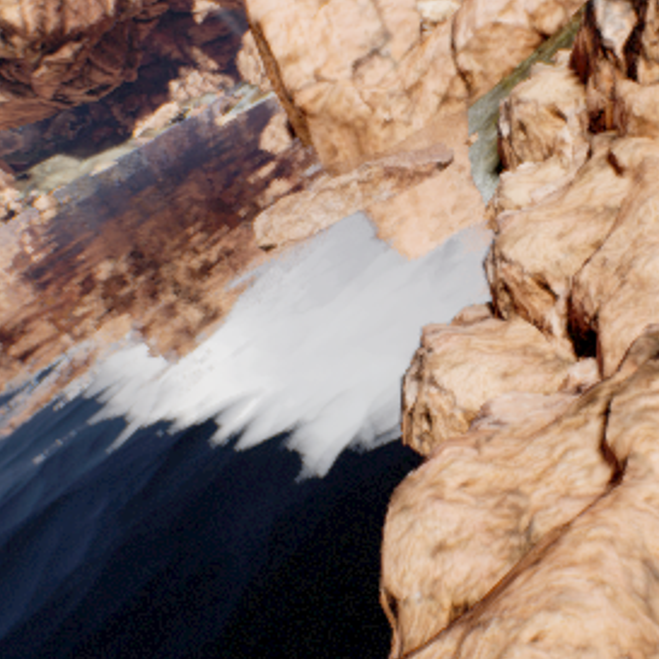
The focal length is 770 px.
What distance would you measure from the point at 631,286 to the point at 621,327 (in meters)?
1.19

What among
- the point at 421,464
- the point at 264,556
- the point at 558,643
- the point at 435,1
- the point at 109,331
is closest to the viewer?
the point at 558,643

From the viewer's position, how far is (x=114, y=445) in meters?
36.6

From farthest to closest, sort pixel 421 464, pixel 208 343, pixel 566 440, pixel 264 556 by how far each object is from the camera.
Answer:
pixel 208 343 → pixel 264 556 → pixel 421 464 → pixel 566 440

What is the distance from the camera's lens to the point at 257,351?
37.1m

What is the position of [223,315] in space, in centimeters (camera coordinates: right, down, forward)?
(-536, -99, 4371)

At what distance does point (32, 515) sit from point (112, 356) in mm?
14116

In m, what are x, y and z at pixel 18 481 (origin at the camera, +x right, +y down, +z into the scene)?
(-13.55, 6.60, 39.08)

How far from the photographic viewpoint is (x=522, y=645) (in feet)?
32.3

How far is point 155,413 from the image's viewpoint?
1461 inches

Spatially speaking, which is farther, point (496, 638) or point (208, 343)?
point (208, 343)

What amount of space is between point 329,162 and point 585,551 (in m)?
53.0

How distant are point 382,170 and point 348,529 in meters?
28.3

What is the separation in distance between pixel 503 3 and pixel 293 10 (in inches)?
738

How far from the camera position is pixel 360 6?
2445 inches

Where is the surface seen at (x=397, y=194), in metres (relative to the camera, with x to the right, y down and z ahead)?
(4.22, -8.22, 45.83)

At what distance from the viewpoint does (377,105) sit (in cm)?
5785

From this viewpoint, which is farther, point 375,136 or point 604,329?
point 375,136

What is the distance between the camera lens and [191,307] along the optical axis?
157ft

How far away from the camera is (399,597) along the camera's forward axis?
14.5m

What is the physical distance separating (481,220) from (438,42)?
27.0 metres

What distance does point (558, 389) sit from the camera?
19618 mm

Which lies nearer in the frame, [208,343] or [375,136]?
[208,343]
